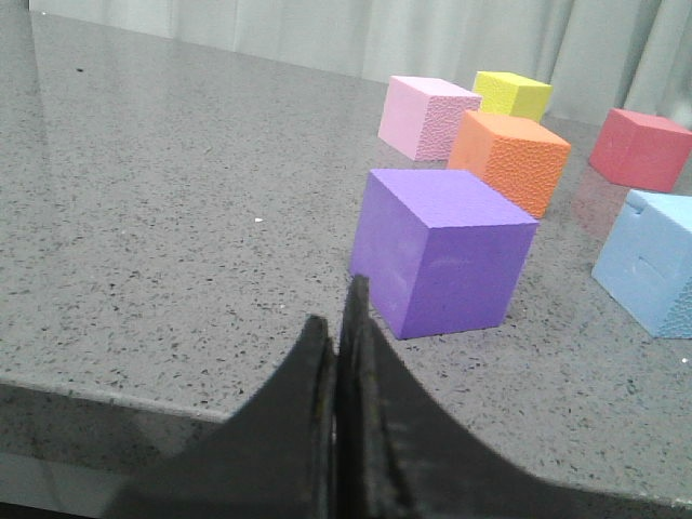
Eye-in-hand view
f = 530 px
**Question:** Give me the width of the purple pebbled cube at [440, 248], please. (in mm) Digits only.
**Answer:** 81

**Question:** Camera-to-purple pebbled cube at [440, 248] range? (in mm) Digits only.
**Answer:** 222

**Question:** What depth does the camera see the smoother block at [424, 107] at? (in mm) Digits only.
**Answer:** 447

